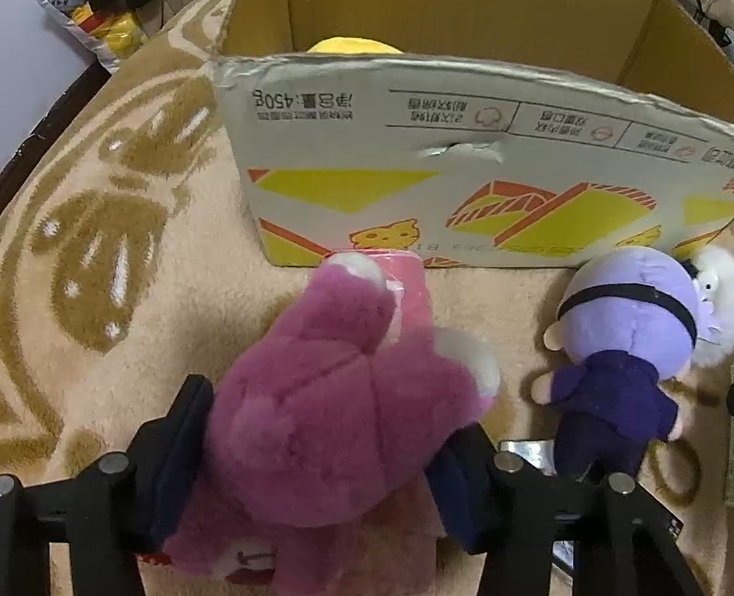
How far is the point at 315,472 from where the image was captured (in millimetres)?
84

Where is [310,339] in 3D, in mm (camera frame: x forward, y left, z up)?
(102, 14, -10)

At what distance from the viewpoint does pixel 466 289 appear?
0.599 feet

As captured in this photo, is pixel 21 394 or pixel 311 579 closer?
pixel 311 579

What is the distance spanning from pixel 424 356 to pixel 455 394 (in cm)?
1.1

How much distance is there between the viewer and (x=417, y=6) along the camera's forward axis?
18.9cm

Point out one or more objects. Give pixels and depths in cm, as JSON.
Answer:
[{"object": "purple doll", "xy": [620, 349], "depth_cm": 13.2}, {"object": "cardboard box", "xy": [448, 45], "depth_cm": 21.5}, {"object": "rug", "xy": [131, 376], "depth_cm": 15.4}]

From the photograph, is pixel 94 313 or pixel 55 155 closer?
pixel 94 313

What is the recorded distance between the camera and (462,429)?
9.0 centimetres

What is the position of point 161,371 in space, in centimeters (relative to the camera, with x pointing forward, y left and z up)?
(15.6, 8.6, -3.2)

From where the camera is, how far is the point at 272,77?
85mm

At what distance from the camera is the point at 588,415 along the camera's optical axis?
0.13 meters

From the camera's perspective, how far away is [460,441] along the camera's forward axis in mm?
86

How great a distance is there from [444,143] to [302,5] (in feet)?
0.49

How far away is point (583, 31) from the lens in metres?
0.19

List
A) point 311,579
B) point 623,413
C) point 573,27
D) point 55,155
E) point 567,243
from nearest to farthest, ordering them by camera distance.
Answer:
point 311,579, point 623,413, point 567,243, point 573,27, point 55,155

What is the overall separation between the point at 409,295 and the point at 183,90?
8.96 inches

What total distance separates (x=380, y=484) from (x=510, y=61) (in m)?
0.25
